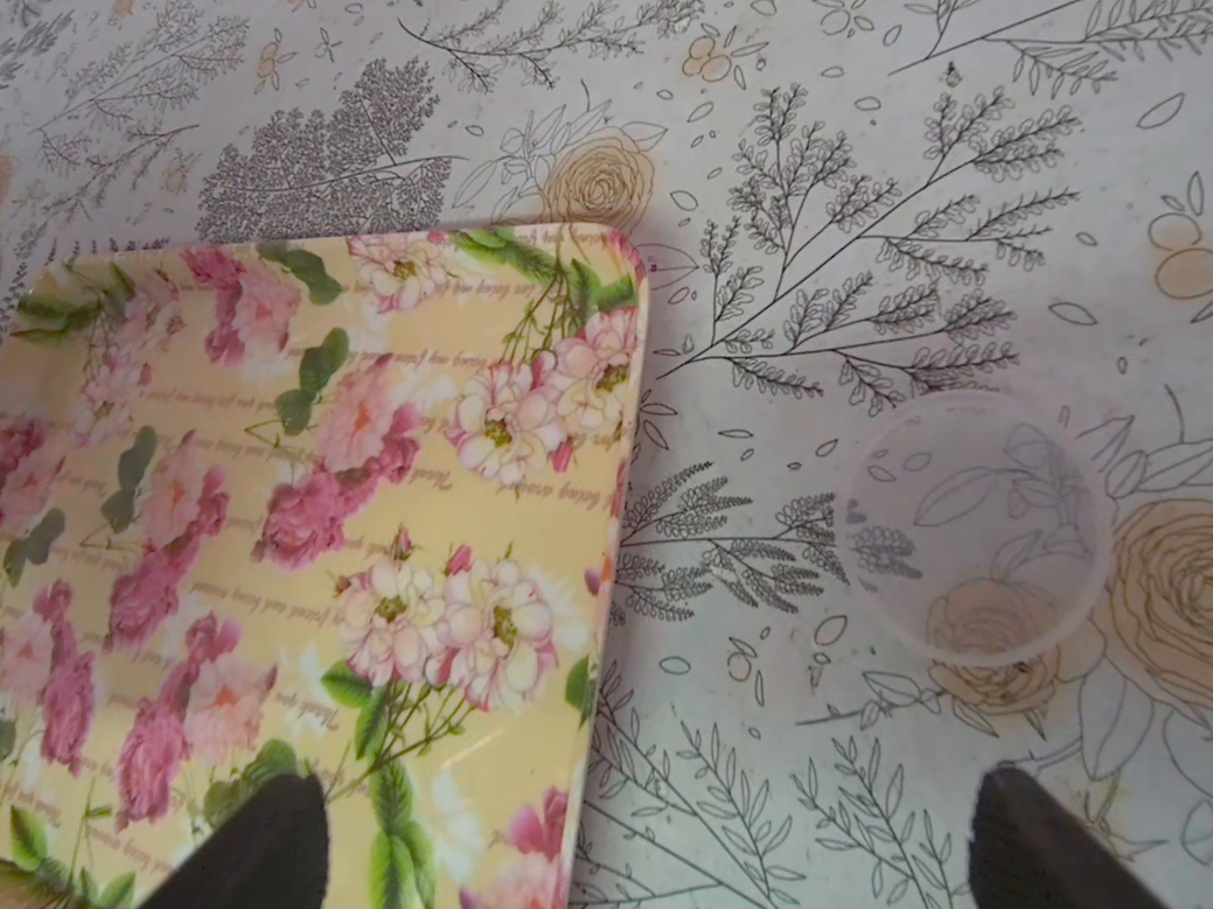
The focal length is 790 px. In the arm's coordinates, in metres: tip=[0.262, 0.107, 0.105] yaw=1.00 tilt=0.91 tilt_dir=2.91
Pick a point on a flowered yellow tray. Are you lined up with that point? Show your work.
Flowered yellow tray: pixel (277, 549)
Going straight down, the gripper lands at: (814, 776)
Gap right in the image: about -0.168 m
Gap up in the image: about 0.058 m
Image right, in the arm's axes = (cos(yaw), sin(yaw)) = (cos(1.00), sin(1.00)) = (0.540, 0.841)
Image up, in the arm's axes = (-sin(yaw), cos(yaw)) = (-0.841, 0.540)
Move = gap right * image right + gap up * image up = -0.168 * (0.540, 0.841) + 0.058 * (-0.841, 0.540) = (-0.139, -0.110) m
Target = tip + move = (0.262, 0.107) + (-0.139, -0.110) = (0.123, -0.003) m
Distance to move = sqrt((-0.139)^2 + (-0.110)^2) = 0.177 m
Lined up (within 0.02 m)? 0.177 >= 0.02, so no
